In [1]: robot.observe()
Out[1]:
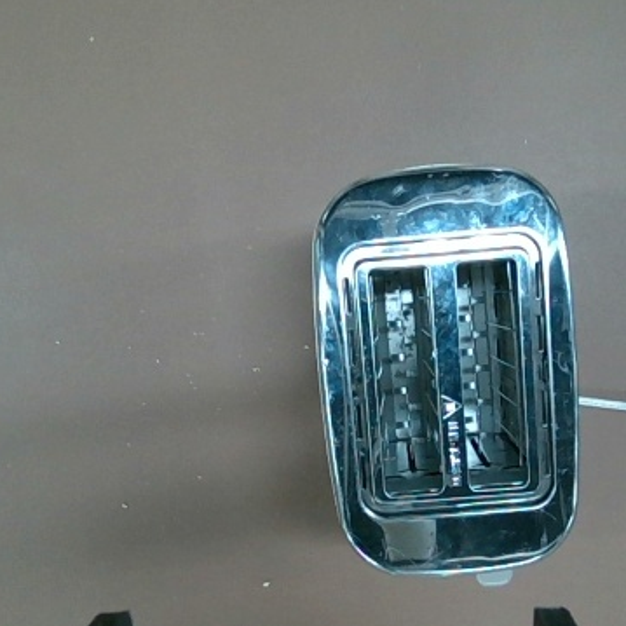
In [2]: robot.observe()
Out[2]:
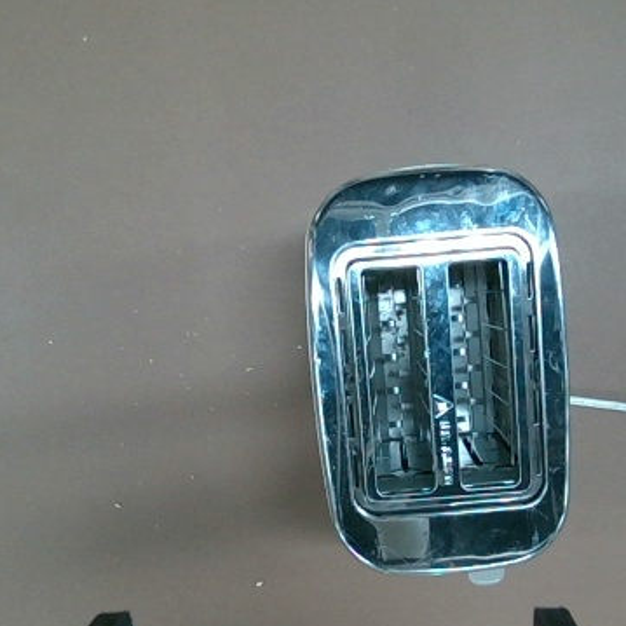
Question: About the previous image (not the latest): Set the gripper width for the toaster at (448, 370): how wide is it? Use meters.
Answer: 0.156

